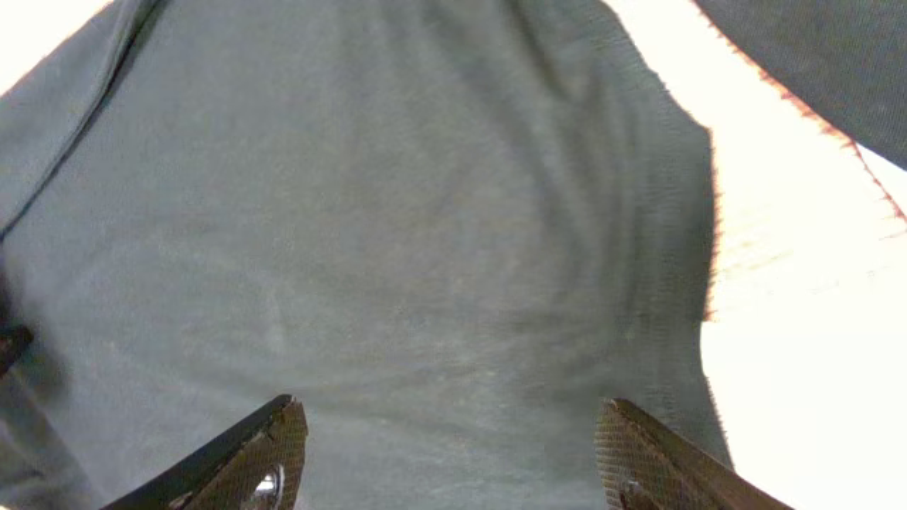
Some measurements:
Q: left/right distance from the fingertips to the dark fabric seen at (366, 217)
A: About 4.6 centimeters left.
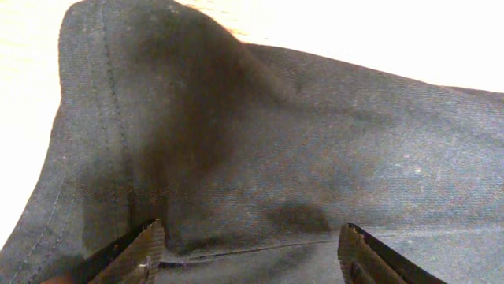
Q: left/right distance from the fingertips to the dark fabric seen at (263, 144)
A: About 0.6 centimeters right.
